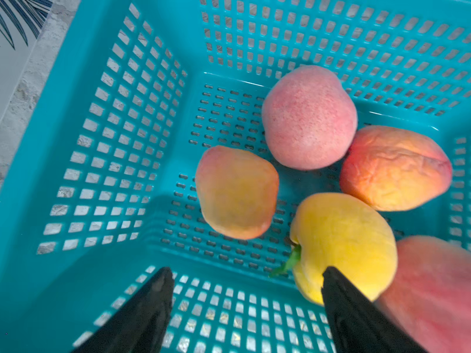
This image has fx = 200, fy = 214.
gripper aim correction toward the basket near <62, 106>: Left 11 cm, then up 7 cm.
forward TCP travel left to the basket near <62, 106>: 5 cm.
